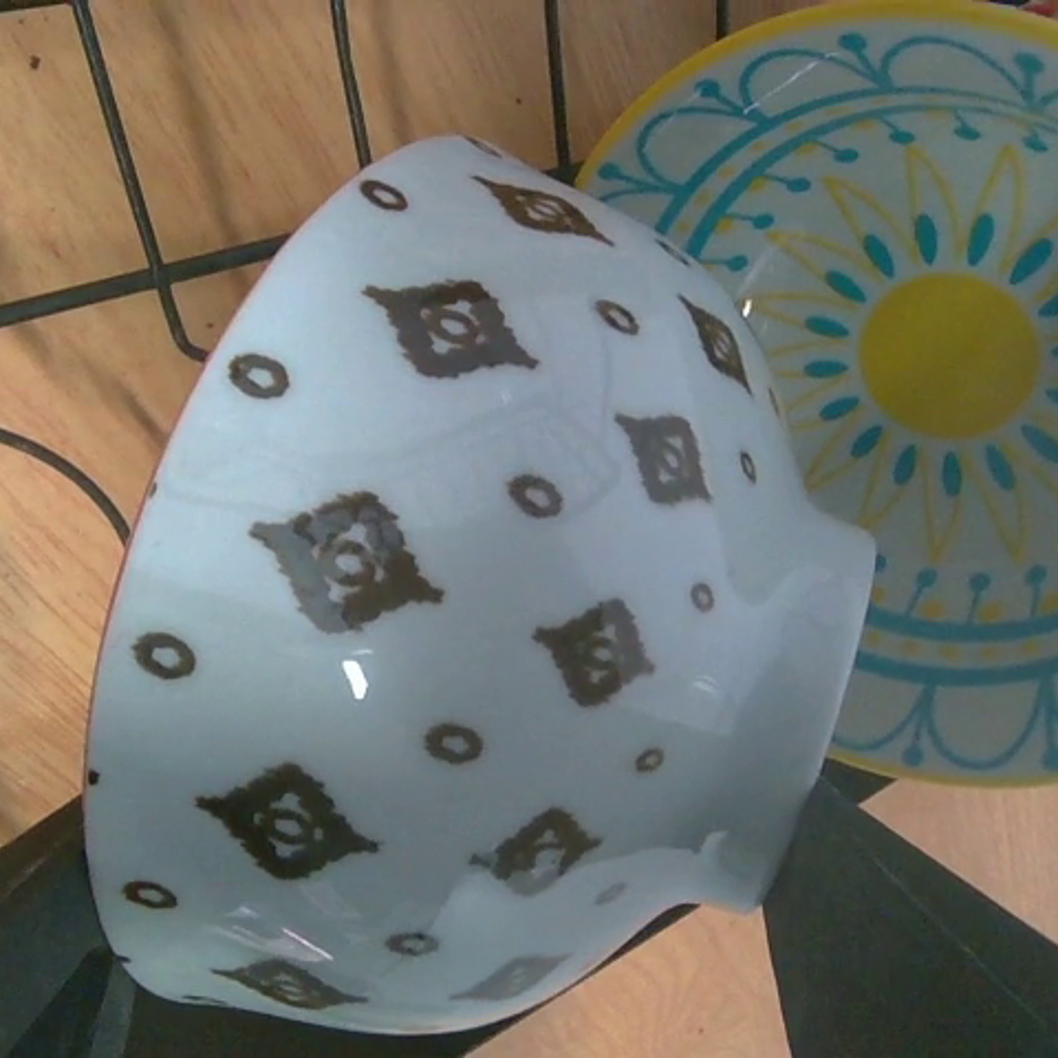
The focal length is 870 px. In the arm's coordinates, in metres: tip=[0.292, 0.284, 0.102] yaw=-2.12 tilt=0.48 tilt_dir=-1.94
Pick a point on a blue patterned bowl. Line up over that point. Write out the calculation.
Blue patterned bowl: pixel (915, 186)
Spot straight below the gripper: (451, 829)
Offset right in the picture ≈ 0.106 m
Offset up in the picture ≈ 0.067 m
Picture right, in the arm's axes = (cos(yaw), sin(yaw)) = (cos(-2.12), sin(-2.12)) = (-0.522, -0.853)
Picture up, in the arm's axes = (-sin(yaw), cos(yaw)) = (0.853, -0.522)
Move = offset right × picture right + offset up × picture up = 0.106 × (-0.522, -0.853) + 0.067 × (0.853, -0.522) = (0.002, -0.125) m
Goal = tip + move = (0.292, 0.284) + (0.002, -0.125) = (0.294, 0.159) m
Distance to move = √(0.002² + (-0.125)²) = 0.125 m
Already lined up (within 0.02 m)? 0.125 ≥ 0.02, so no
